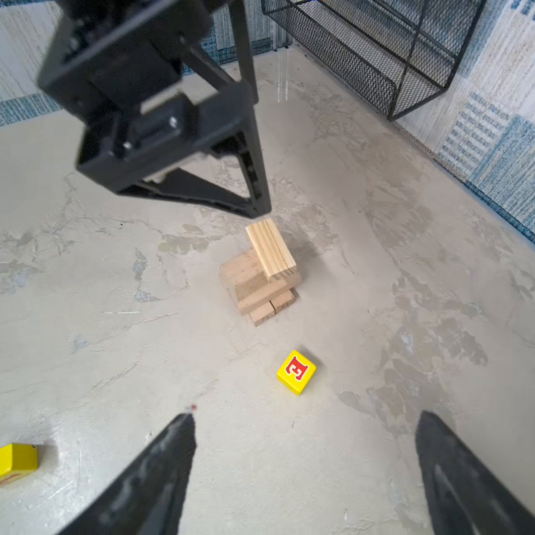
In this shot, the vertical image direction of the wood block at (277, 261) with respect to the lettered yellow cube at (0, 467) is up.
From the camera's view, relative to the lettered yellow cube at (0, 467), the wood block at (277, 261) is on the right.
